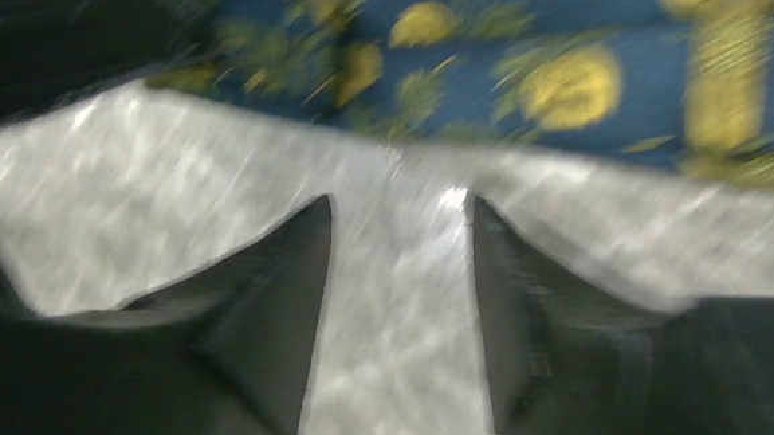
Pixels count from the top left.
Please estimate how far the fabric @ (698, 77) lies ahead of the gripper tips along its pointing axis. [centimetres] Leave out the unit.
2.3

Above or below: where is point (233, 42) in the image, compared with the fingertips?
above

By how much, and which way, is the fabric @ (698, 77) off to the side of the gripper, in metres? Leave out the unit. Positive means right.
0.080

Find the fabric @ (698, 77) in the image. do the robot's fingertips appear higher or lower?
lower

